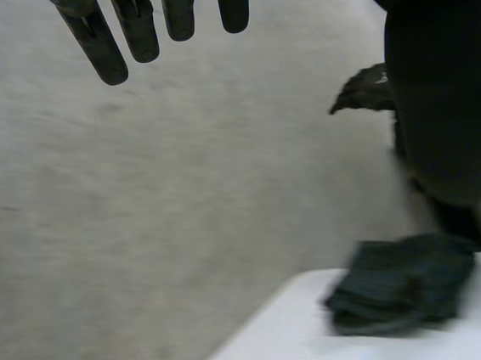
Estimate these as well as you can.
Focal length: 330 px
- the dark folded cloth near <401, 285> width, estimated (centimetres): 22.8
- point-to-point distance the bench near <285, 331>–the dark folded cloth near <401, 285> (centimetres): 26.3
- depth reading for the bench near <285, 331> (centimetres): 66.6
